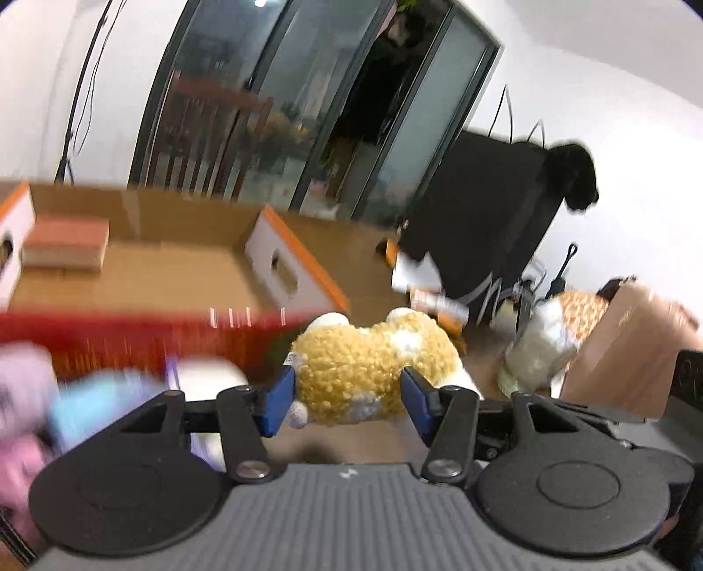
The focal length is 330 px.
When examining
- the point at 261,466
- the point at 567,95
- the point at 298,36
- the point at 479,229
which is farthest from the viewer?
the point at 567,95

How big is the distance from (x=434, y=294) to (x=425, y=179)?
237.3cm

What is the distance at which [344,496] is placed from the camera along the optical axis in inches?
2.09

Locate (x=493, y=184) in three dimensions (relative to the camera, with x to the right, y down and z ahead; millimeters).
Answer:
(258, -197, 529)

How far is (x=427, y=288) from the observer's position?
0.556 meters

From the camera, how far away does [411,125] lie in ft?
7.445

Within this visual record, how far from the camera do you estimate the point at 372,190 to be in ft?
8.260

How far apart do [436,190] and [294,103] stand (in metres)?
1.607

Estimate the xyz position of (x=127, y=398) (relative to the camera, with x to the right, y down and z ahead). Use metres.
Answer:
(-0.126, 0.059, 0.149)

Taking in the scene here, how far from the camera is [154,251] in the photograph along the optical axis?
0.338 meters

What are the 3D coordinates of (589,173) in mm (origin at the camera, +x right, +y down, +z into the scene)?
(400, -202, 413)

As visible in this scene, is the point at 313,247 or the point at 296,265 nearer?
the point at 296,265

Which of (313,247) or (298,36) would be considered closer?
(313,247)

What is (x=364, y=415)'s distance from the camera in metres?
0.137

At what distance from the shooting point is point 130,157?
1.396 meters

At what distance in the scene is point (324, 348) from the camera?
14.1cm

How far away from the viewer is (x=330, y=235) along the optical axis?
630 mm

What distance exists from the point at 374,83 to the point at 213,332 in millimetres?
2496

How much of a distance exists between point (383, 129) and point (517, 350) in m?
2.321

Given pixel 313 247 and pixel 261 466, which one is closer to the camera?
pixel 261 466

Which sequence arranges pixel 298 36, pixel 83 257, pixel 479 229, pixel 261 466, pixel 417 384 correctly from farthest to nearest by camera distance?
pixel 298 36, pixel 479 229, pixel 83 257, pixel 417 384, pixel 261 466

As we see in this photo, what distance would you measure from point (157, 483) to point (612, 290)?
1489 millimetres

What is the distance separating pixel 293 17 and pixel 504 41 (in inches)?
72.65
